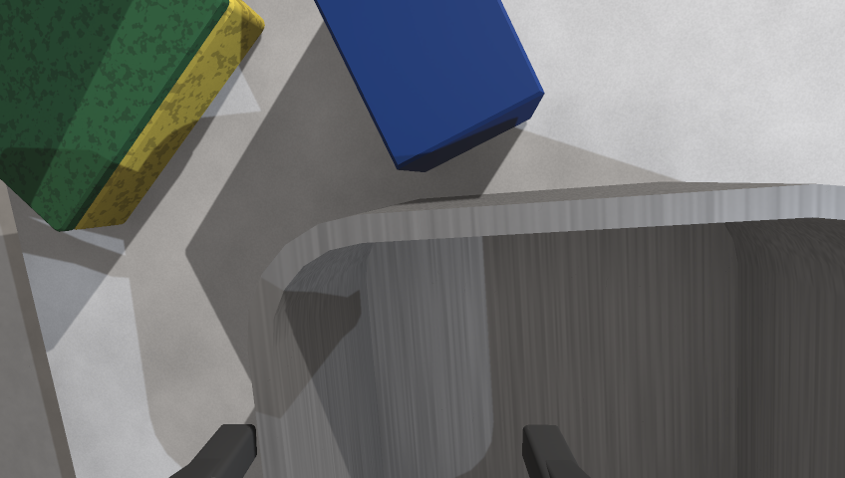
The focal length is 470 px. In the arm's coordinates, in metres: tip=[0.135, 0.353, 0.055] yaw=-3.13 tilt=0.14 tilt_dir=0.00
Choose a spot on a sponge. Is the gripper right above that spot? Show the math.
Sponge: pixel (108, 96)
Where the gripper would land: (429, 343)
Offset right in the picture ≈ -0.107 m
Offset up in the picture ≈ 0.092 m
Picture right, in the arm's axes = (cos(yaw), sin(yaw)) = (cos(-3.13), sin(-3.13)) = (-1.000, -0.012)
Picture up, in the arm's axes = (-sin(yaw), cos(yaw)) = (0.012, -1.000)
Move = offset right × picture right + offset up × picture up = -0.107 × (-1.000, -0.012) + 0.092 × (0.012, -1.000) = (0.108, -0.091) m
New position = tip + move = (0.135, 0.353) + (0.108, -0.091) = (0.243, 0.262) m
Distance to move = √(0.108² + (-0.091)²) = 0.141 m
Lined up (within 0.02 m)? 0.141 ≥ 0.02, so no
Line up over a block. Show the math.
Block: pixel (434, 73)
Where the gripper would land: (429, 343)
Offset right in the picture ≈ 0.009 m
Offset up in the picture ≈ 0.091 m
Picture right, in the arm's axes = (cos(yaw), sin(yaw)) = (cos(-3.13), sin(-3.13)) = (-1.000, -0.012)
Picture up, in the arm's axes = (-sin(yaw), cos(yaw)) = (0.012, -1.000)
Move = offset right × picture right + offset up × picture up = 0.009 × (-1.000, -0.012) + 0.091 × (0.012, -1.000) = (-0.008, -0.091) m
New position = tip + move = (0.135, 0.353) + (-0.008, -0.091) = (0.127, 0.262) m
Distance to move = √((-0.008)² + (-0.091)²) = 0.091 m
Lined up before moving (within 0.02 m)? 0.091 ≥ 0.02, so no
